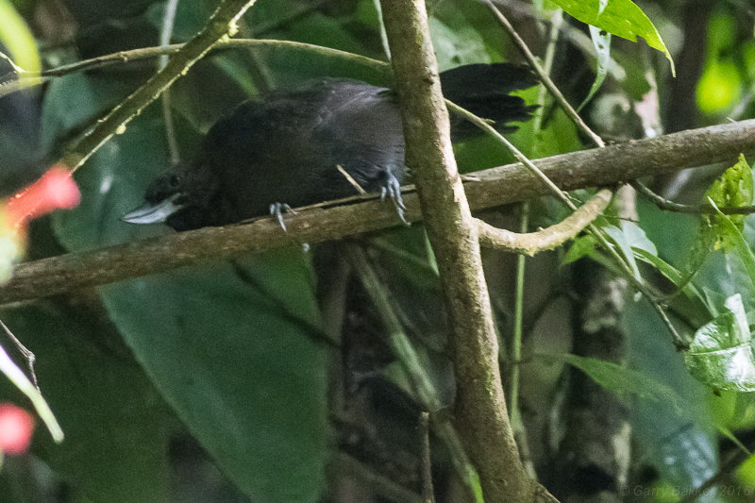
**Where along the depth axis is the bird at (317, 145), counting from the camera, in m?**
0.334 m

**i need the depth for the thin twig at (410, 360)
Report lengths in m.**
0.334 m

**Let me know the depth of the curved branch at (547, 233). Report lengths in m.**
0.252 m

